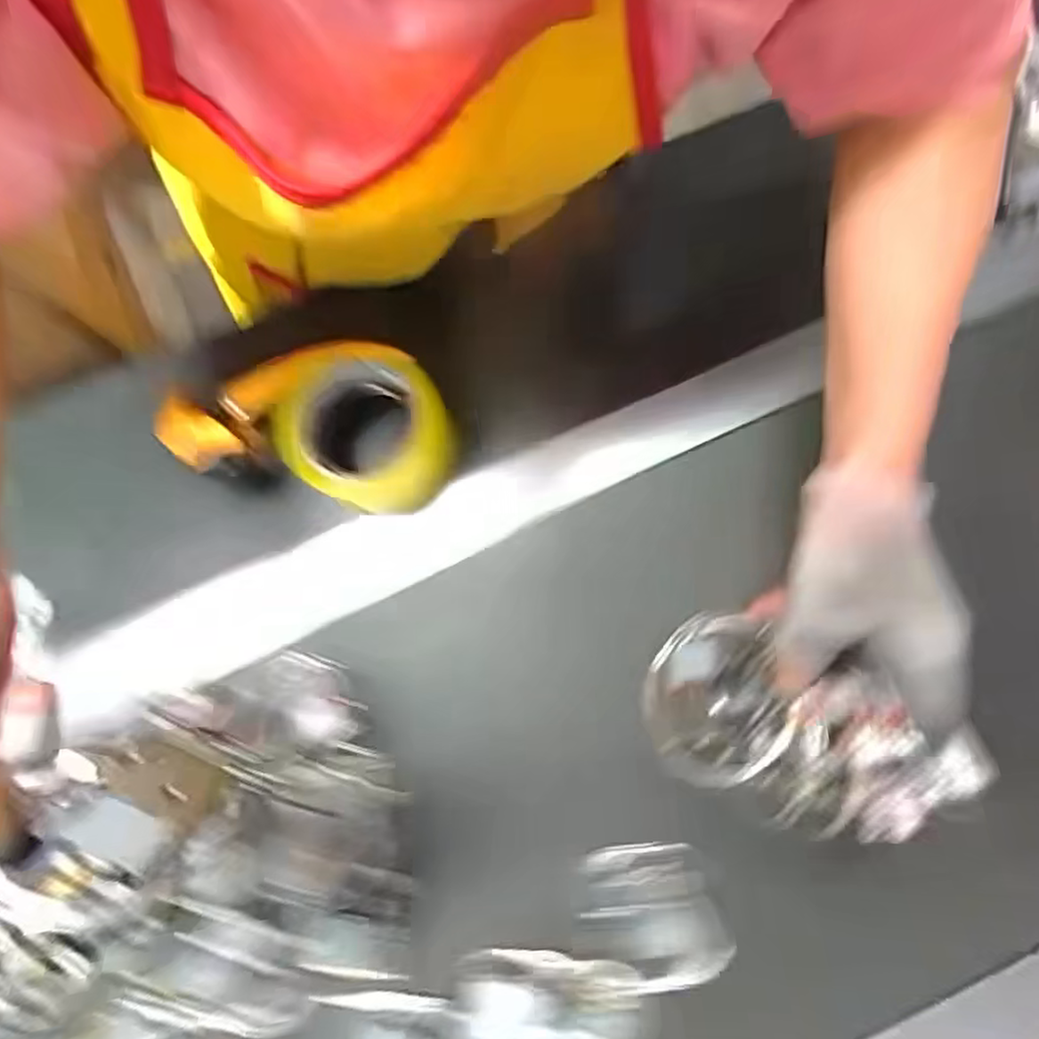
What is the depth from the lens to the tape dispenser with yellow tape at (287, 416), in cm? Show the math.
Edges: (169, 395), (456, 465)
True span across the view ≈ 19.9 cm
Span in pixels = √((456 - 169)² + (465 - 395)²) = 295 px
Focal length ≈ 660 px
Depth = focal length · true span / span in pixels = 660 · 19.9 / 295 = 44.5 cm
